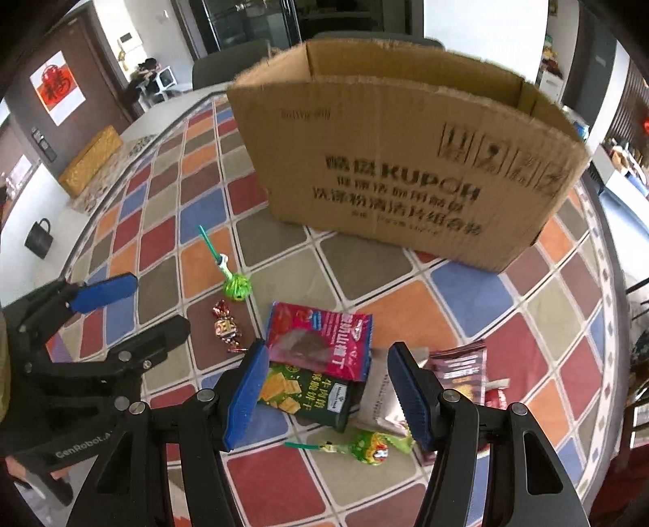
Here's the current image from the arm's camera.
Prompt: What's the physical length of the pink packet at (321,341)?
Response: 7.8 cm

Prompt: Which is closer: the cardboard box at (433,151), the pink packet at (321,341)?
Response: the cardboard box

